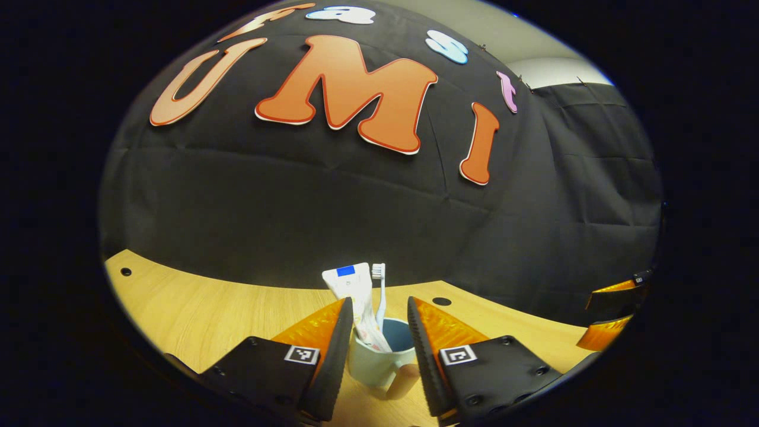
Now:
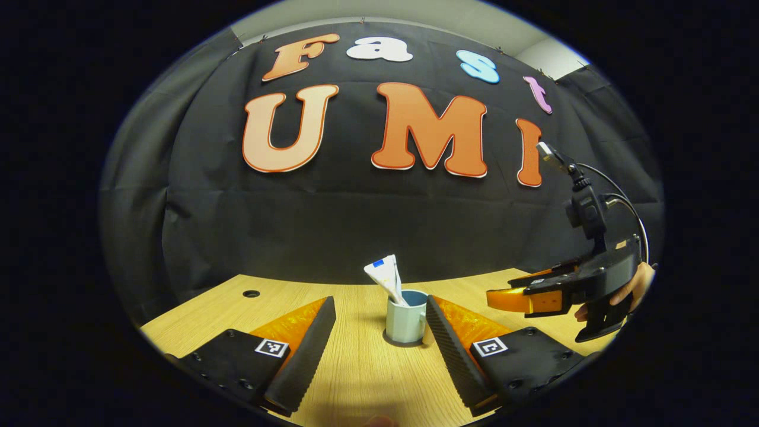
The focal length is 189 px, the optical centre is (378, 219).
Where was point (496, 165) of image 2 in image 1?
[435, 146]
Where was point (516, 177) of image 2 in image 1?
[458, 167]
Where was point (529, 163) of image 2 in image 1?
[477, 155]
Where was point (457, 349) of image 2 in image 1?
on the gripper
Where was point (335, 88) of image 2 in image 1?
[264, 39]
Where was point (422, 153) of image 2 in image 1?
[328, 107]
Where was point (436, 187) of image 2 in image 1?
[340, 157]
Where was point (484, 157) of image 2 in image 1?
[419, 130]
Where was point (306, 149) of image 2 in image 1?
[195, 98]
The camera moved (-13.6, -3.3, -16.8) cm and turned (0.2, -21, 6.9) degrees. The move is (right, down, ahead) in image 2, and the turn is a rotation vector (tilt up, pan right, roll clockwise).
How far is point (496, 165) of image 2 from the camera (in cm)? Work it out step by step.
Match in image 1: (435, 146)
Lens distortion: too large to triangulate
Depth ≈ 53.9 cm
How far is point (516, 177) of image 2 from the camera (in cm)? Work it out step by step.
Match in image 1: (458, 167)
Lens distortion: too large to triangulate
Depth ≈ 55.7 cm
